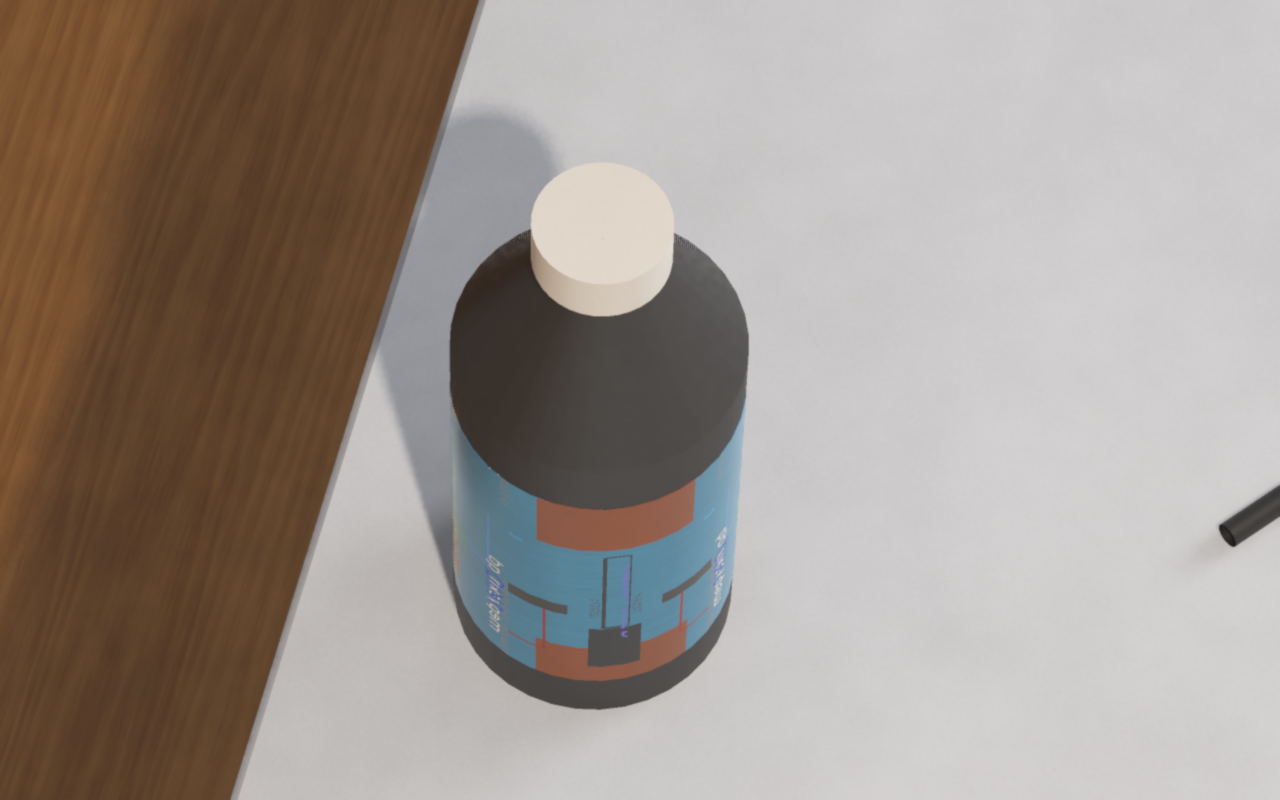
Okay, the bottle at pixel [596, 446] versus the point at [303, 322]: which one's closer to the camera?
bottle at pixel [596, 446]

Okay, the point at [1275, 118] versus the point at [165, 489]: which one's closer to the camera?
point at [1275, 118]

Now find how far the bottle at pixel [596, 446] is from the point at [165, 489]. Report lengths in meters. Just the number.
0.84

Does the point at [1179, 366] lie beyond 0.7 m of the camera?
yes

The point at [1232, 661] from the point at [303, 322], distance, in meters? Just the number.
0.80

